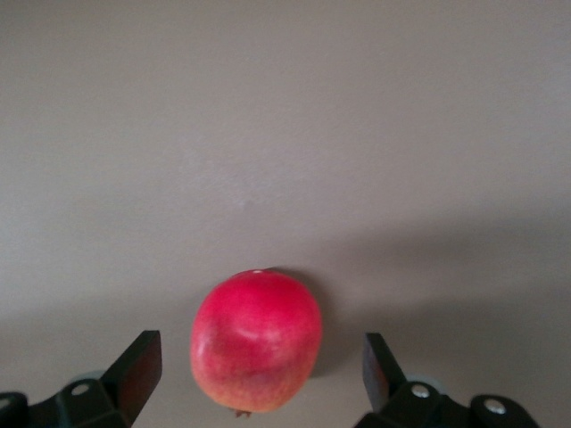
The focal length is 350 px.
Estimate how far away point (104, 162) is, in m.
0.26
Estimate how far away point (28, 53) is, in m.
0.27
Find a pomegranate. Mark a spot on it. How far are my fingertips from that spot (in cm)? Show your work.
Where the fingertips would meet: at (264, 341), depth ~ 16.4 cm
Pomegranate: at (256, 327), depth ~ 17.2 cm
Ahead = object depth - fingertip depth = 17.2 - 16.4 = 0.8 cm
Right of the fingertips ~ -0.5 cm
Down from the fingertips ~ -0.4 cm
Straight-line distance = sqrt(ahead**2 + right**2 + down**2) = sqrt(0.8**2 + (-0.5)**2 + (-0.4)**2) = 1.0 cm
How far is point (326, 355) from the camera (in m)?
0.24
